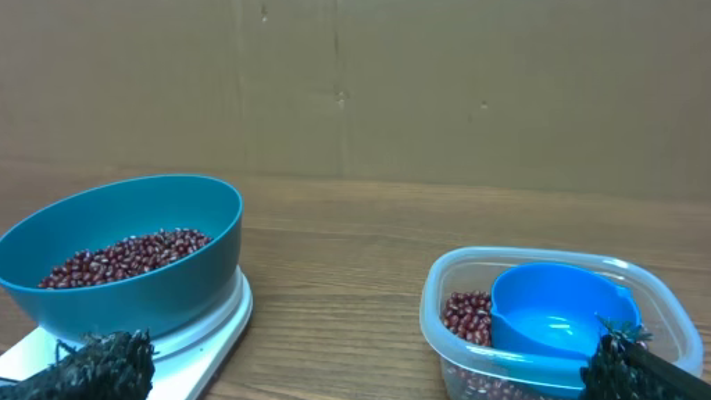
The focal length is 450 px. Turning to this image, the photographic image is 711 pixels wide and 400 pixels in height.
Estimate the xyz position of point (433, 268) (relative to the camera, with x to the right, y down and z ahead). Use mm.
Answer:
(56, 48, 317)

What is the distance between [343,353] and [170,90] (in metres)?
0.494

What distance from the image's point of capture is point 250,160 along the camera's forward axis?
26.80 inches

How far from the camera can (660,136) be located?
53.0 cm

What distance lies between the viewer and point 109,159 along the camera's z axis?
2.435 feet

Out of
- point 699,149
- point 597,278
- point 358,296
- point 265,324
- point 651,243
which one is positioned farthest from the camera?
point 699,149

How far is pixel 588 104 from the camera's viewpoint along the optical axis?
535 millimetres

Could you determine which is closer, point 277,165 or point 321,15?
point 321,15

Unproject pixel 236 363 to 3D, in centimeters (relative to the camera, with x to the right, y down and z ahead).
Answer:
(-8.9, 12.3, 34.5)

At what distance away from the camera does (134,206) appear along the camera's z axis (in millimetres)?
409

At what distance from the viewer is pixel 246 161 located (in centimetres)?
68.3

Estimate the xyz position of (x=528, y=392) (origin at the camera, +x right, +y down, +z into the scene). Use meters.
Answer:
(0.098, 0.109, 0.253)

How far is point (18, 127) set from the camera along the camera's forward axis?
75.8 centimetres

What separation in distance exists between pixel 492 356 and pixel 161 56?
606 millimetres

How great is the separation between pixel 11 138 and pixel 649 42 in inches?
37.60

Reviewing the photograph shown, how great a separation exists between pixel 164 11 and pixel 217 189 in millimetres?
365

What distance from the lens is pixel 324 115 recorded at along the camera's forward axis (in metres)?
0.624

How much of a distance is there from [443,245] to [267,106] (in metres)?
0.324

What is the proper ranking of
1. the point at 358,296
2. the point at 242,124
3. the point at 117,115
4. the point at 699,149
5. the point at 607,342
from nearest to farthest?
the point at 607,342
the point at 358,296
the point at 699,149
the point at 242,124
the point at 117,115

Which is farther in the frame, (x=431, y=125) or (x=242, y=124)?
(x=242, y=124)

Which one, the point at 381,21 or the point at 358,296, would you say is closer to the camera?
the point at 358,296

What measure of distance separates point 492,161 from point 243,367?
1.332 feet

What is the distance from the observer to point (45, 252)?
357mm
